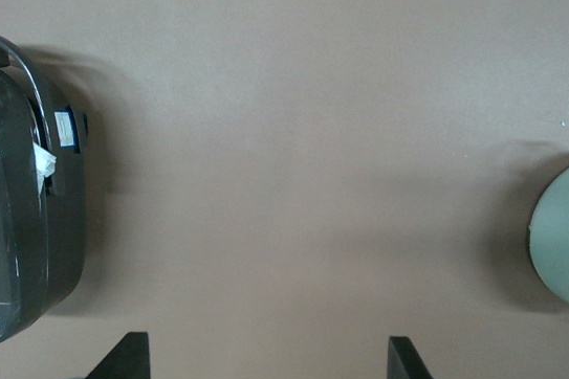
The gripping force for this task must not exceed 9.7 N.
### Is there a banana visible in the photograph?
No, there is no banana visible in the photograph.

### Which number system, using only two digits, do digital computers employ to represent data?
The binary system

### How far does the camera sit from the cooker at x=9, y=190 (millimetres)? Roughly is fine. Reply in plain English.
Measured from the camera, the cooker at x=9, y=190 is 443 millimeters away.

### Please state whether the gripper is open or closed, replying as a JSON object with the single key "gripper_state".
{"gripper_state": "open"}

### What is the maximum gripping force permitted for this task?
The maximum permitted gripping force is 9.7 N.

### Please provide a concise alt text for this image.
A dark, glossy appliance and a pale green rounded object sit at opposite sides of a plain beige surface.

